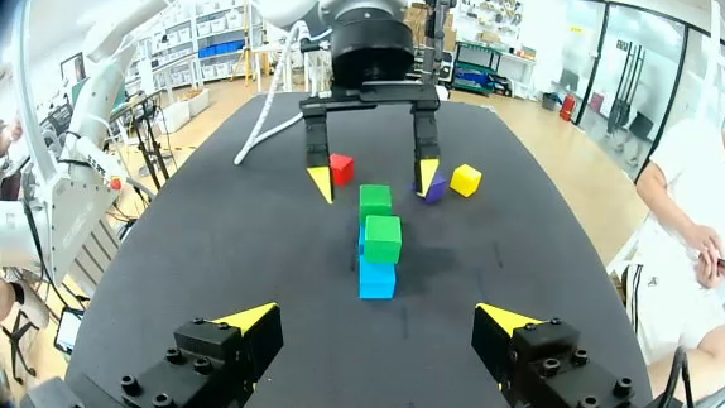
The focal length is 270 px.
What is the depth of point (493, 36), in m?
3.54
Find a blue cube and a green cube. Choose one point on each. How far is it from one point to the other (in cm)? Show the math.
Blue cube: pixel (377, 277), depth ≈ 22.3 cm
Green cube: pixel (383, 229), depth ≈ 22.3 cm
Gap in the image plane ≈ 4.1 cm
Depth gap = 22.3 - 22.3 = 0.0 cm
Straight-line distance = √(gap in the image plane² + depth gap²) = √(4.1² + 0.0²) = 4.1 cm
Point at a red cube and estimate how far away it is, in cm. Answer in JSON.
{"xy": [341, 163], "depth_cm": 34.8}
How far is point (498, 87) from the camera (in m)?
3.85
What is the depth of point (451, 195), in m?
0.37
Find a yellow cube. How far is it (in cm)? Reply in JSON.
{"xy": [467, 178], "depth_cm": 35.3}
